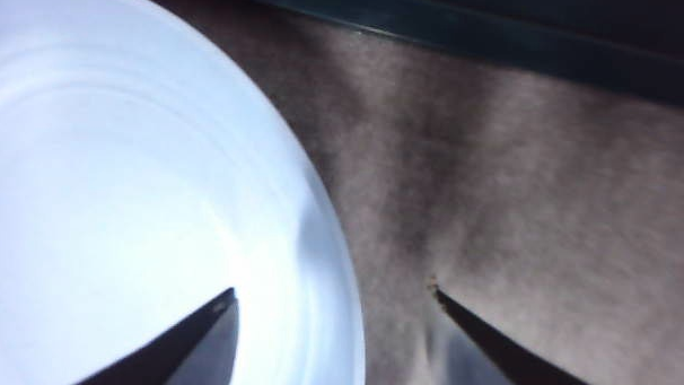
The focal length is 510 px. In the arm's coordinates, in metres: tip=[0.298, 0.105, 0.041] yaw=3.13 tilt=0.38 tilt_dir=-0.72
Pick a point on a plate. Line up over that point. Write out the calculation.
Plate: at (138, 184)
Going straight down, the gripper lands at: (349, 308)
Offset right in the image: about -0.075 m
Offset up in the image: about 0.028 m
Image right, in the arm's axes = (cos(yaw), sin(yaw)) = (cos(3.13), sin(3.13)) = (-1.000, 0.012)
Image up, in the arm's axes = (-sin(yaw), cos(yaw)) = (-0.012, -1.000)
Move = offset right * image right + offset up * image up = -0.075 * (-1.000, 0.012) + 0.028 * (-0.012, -1.000) = (0.075, -0.029) m
New position = tip + move = (0.298, 0.105) + (0.075, -0.029) = (0.373, 0.076) m
Distance to move = sqrt(0.075^2 + (-0.029)^2) = 0.080 m
Lined up before moving (within 0.02 m)? 0.080 >= 0.02, so no
